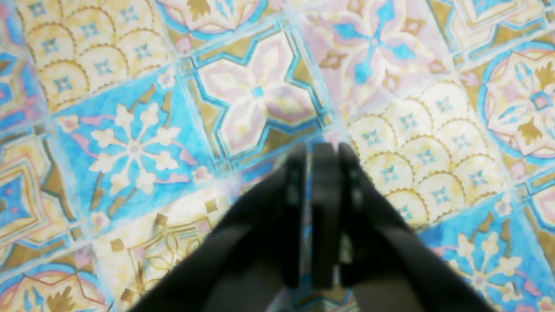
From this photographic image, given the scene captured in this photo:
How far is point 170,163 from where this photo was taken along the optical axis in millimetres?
236

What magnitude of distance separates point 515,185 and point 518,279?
0.061 meters

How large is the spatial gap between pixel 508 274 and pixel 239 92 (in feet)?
0.704

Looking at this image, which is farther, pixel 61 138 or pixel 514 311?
pixel 61 138

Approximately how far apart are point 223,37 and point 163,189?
4.35 inches

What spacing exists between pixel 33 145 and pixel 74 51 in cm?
6.9

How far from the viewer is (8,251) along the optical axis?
9.28 inches

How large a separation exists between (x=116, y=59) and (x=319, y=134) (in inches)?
5.81

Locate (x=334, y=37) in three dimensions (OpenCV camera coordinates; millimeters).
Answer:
(41, -82, 240)

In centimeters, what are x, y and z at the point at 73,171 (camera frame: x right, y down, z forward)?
(-13.2, 1.2, 24.1)

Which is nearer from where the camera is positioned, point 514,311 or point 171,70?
point 514,311

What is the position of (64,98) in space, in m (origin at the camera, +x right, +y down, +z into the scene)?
(-0.141, -0.037, 0.251)

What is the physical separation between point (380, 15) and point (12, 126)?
0.259 m

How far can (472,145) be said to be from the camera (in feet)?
0.712

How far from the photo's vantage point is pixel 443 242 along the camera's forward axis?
0.677 feet

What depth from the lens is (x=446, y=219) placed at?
0.209m

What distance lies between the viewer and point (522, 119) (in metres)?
0.216

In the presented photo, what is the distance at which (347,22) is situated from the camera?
24.1 cm

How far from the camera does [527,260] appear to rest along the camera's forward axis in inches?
7.75

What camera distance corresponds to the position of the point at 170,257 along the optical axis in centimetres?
22.4
